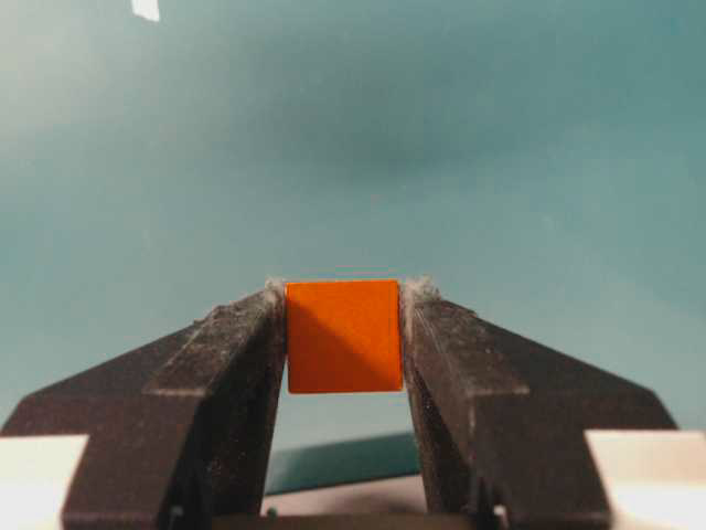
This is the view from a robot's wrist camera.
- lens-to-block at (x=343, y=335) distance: 132 mm
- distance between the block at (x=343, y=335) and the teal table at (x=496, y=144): 216 mm
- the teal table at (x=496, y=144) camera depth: 324 mm
